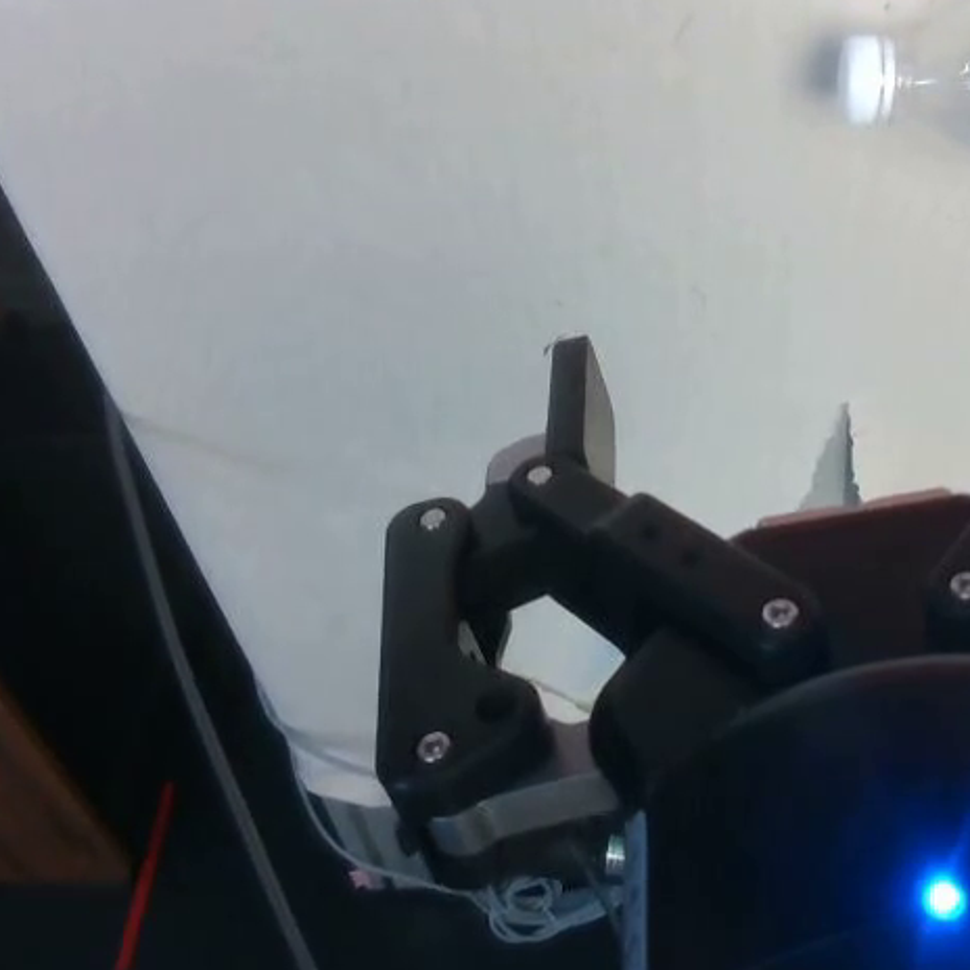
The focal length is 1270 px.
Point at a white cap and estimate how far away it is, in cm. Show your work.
Location: (864, 55)
Edges: (839, 80), (895, 80)
Size in the image = 895 - 839 = 56 px
Real size ≈ 2.1 cm
Distance from the camera = focal length * real size / size in the image = 1270 * 2.1 / 56 = 47.6 cm
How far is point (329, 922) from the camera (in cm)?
107.6
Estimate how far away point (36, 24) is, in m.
0.510
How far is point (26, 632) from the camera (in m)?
1.169
